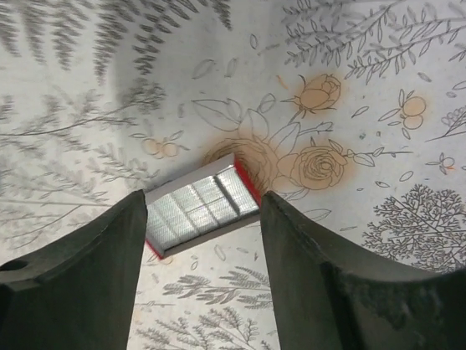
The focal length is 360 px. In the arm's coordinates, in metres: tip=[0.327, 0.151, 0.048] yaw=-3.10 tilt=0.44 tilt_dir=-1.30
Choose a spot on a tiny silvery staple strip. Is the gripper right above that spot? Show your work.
Tiny silvery staple strip: at (202, 205)
Where the gripper would land: (212, 152)
Offset right in the image: about -0.004 m
Offset up in the image: about -0.029 m
Image right, in the arm's axes = (cos(yaw), sin(yaw)) = (cos(-3.10), sin(-3.10)) = (-0.999, -0.042)
Image up, in the arm's axes = (-sin(yaw), cos(yaw)) = (0.042, -0.999)
Move = offset right * image right + offset up * image up = -0.004 * (-0.999, -0.042) + (-0.029) * (0.042, -0.999) = (0.003, 0.029) m
Target = tip + move = (0.327, 0.151) + (0.003, 0.029) = (0.330, 0.180) m
Length of the move = sqrt(0.003^2 + 0.029^2) = 0.029 m
Lined up (within 0.02 m)? 0.029 >= 0.02, so no
